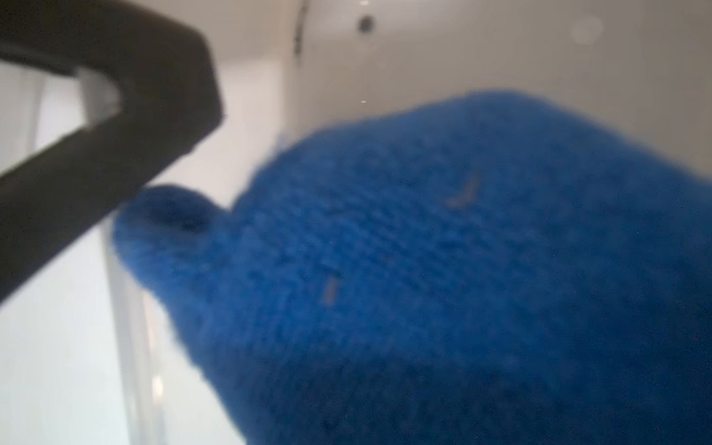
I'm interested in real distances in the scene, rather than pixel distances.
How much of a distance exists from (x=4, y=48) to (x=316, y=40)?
2.78 inches

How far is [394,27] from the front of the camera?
0.091 m

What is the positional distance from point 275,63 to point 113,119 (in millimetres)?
60

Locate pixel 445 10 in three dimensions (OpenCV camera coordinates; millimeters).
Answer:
(23, -52, 87)

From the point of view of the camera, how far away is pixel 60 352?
15.0cm

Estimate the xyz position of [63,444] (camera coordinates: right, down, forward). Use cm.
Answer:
(-14.7, 10.4, 16.0)

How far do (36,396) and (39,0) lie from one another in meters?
0.197

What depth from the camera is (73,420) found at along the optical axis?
0.155m

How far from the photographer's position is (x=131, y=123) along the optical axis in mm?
53

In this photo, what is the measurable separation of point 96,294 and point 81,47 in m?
0.127

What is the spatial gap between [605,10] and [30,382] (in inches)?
10.44

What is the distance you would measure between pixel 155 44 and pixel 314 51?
0.171ft

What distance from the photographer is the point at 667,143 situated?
0.261 feet

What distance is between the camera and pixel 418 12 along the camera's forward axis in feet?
0.290

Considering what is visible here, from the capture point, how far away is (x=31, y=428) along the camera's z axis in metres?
0.165

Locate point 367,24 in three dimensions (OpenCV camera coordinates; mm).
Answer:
(3, -52, 92)

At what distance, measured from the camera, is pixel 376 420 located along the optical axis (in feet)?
0.204

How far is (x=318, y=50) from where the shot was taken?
97mm
